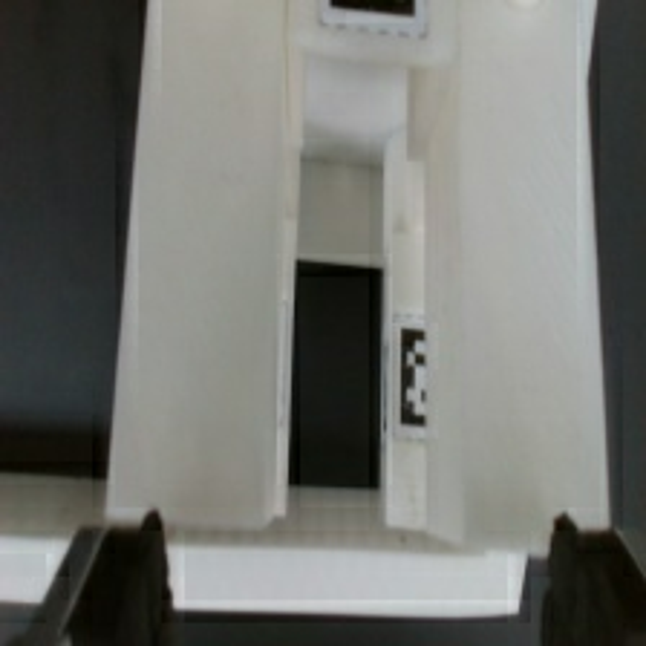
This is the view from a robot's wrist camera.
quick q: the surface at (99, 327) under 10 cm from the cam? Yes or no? No.
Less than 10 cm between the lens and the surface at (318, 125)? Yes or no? No.
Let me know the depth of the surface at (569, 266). ~10.5 cm.
